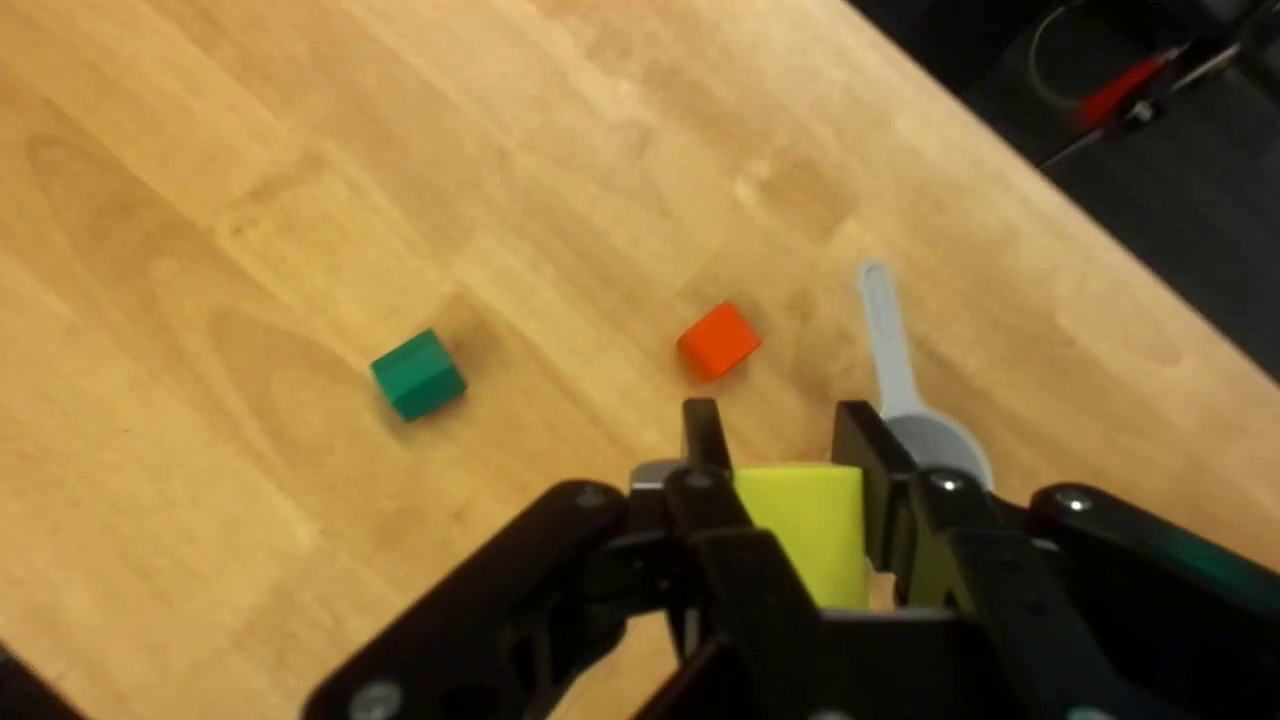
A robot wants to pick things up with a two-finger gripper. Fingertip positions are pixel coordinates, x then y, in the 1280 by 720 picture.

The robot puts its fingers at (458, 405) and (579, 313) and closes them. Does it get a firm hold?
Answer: No

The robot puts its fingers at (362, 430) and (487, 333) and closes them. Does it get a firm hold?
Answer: Yes

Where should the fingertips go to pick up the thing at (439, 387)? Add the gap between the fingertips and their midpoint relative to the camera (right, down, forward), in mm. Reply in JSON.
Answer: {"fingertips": [[376, 407], [471, 351]], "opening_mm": 60, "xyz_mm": [-123, 9, 414]}

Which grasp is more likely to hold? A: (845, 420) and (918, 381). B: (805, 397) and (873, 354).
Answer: A

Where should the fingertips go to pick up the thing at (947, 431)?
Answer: [[851, 420], [916, 374]]

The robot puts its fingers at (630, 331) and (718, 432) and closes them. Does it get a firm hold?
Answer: No

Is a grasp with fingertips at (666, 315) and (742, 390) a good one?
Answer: Yes

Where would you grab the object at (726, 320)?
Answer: [[676, 374], [749, 316]]

